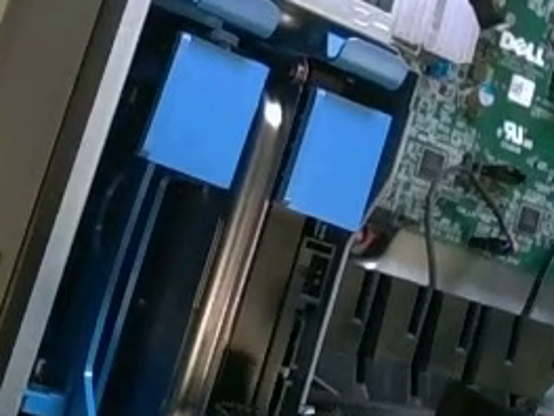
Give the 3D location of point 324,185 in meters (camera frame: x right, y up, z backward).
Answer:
(0.010, 0.005, -0.177)

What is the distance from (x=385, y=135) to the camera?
18.3cm

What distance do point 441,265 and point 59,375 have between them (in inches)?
9.06

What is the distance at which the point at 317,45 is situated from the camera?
17.9 cm

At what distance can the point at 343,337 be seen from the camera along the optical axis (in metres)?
0.254

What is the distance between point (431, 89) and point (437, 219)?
2.19 inches

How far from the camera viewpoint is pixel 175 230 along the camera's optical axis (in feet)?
0.612

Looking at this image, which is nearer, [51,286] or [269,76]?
[51,286]

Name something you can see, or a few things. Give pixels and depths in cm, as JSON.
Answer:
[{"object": "disk", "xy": [204, 114], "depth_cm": 16.2}]

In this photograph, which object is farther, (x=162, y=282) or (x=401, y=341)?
(x=401, y=341)

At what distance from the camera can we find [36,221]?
14.1 cm

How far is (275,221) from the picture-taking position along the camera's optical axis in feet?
0.583

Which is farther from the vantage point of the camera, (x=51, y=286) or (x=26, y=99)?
(x=26, y=99)

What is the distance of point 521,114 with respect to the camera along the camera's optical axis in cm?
37.6

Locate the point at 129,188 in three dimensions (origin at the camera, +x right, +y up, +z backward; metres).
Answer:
(-0.033, 0.005, -0.184)

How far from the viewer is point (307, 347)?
0.624 feet

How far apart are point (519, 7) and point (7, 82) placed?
0.791 ft

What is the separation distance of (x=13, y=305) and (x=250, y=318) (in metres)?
0.056
